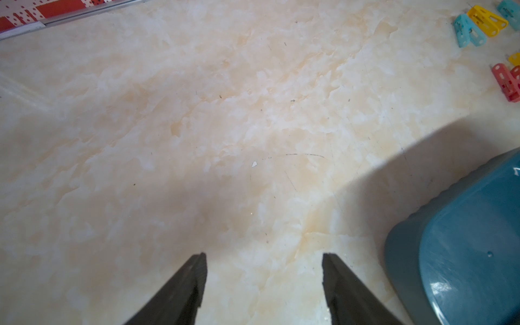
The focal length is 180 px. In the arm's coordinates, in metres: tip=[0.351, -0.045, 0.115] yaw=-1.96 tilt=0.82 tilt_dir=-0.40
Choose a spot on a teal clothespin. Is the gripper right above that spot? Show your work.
Teal clothespin: at (468, 32)
Going straight down, the gripper lands at: (262, 247)
Gap right in the picture ≈ 0.321 m
Gap up in the picture ≈ 0.283 m
Picture right, in the arm's axes = (cos(yaw), sin(yaw)) = (cos(-1.96), sin(-1.96)) = (-0.379, -0.925)
Picture up, in the arm's axes = (-sin(yaw), cos(yaw)) = (0.925, -0.379)
Move = gap right × picture right + gap up × picture up = 0.321 × (-0.379, -0.925) + 0.283 × (0.925, -0.379) = (0.140, -0.404) m
Target = tip + move = (0.351, -0.045) + (0.140, -0.404) = (0.491, -0.449) m
Distance to move = √(0.140² + (-0.404)²) = 0.428 m
Lined up (within 0.02 m)? 0.428 ≥ 0.02, so no
